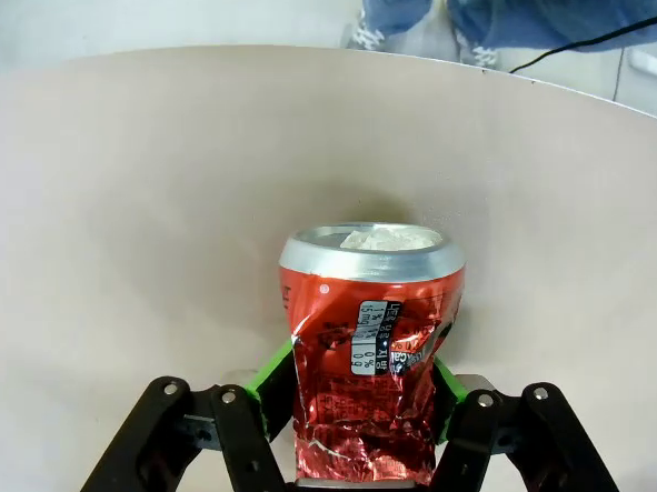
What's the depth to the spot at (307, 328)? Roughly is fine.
The spot at (307, 328) sits about 103 mm away.

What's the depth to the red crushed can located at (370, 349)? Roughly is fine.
The red crushed can located at (370, 349) sits about 100 mm away.

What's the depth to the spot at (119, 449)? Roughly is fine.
The spot at (119, 449) sits about 78 mm away.

